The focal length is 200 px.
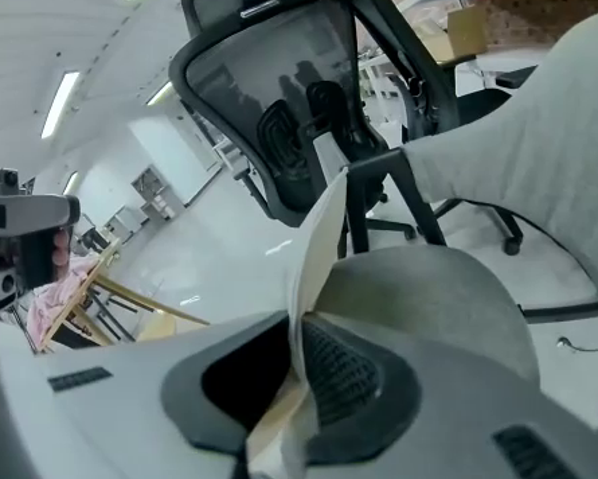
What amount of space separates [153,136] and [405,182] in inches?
206.90

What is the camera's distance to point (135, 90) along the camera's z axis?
2873mm

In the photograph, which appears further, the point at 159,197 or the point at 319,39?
the point at 159,197

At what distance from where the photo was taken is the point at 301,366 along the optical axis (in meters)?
0.108

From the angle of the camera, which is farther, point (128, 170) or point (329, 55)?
point (128, 170)

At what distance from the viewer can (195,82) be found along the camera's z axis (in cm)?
37.1

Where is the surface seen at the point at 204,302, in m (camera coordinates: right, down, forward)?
(-0.716, 0.489, 1.469)

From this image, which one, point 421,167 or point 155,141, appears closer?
point 421,167

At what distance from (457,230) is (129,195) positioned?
5817mm

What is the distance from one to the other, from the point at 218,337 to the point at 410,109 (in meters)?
0.804

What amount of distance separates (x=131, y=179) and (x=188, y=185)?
4.544ft

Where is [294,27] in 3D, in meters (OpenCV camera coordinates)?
(-0.011, -0.521, 0.350)

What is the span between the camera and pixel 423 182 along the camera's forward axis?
30.0 centimetres

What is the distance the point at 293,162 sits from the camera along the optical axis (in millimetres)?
612

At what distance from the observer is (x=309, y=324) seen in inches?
4.11

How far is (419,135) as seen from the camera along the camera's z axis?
1.955 feet

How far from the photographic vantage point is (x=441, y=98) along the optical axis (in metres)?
0.414

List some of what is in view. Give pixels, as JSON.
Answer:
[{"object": "seat", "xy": [444, 303]}]
